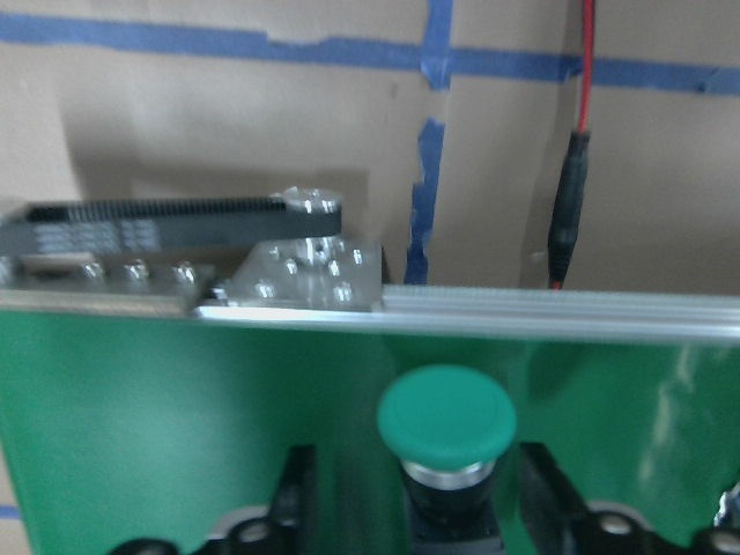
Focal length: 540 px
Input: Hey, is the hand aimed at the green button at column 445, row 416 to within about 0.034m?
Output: Yes.
